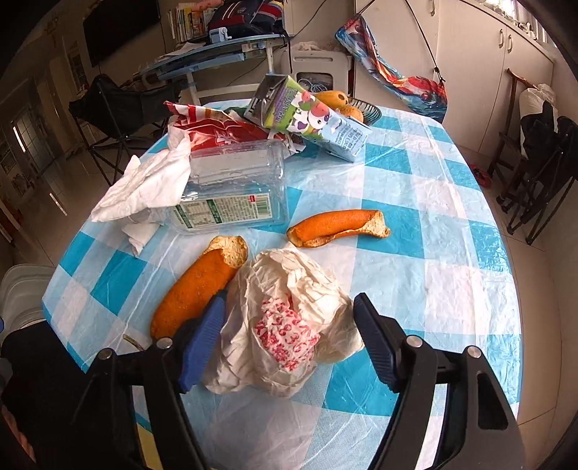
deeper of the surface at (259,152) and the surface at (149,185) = surface at (259,152)
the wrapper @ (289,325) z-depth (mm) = 97
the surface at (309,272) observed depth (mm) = 114
